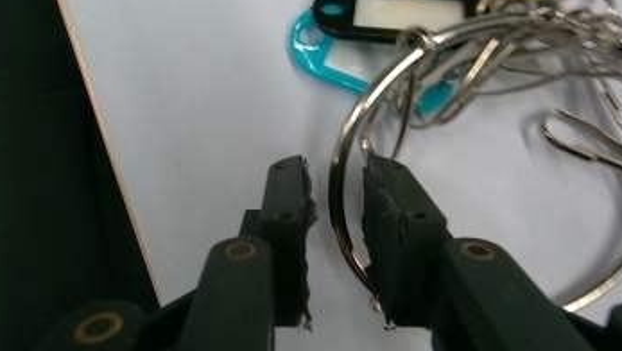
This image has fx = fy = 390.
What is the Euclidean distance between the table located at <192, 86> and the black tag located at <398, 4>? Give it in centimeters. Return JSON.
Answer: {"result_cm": 7}
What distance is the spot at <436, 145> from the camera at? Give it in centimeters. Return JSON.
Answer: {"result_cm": 11}
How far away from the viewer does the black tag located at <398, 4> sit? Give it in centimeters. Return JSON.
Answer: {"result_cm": 11}
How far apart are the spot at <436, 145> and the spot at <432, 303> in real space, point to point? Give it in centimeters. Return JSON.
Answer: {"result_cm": 5}
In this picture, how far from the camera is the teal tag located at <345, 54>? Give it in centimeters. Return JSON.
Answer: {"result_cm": 11}
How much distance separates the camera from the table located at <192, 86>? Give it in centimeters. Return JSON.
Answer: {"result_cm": 12}
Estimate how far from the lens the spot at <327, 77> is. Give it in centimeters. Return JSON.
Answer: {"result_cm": 11}
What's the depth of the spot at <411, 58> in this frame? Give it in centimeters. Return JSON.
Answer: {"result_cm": 9}
